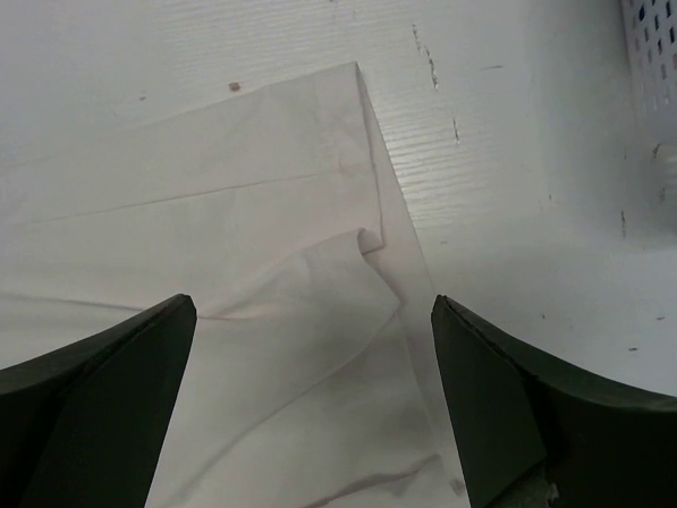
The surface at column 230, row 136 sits 0.253 m from the camera.
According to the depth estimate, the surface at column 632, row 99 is 0.236 m from the camera.
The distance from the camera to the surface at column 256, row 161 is 0.253 m.
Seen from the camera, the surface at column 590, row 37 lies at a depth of 0.237 m.
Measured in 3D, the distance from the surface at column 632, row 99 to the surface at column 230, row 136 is 0.218 m.
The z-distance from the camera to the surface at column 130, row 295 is 0.262 m.
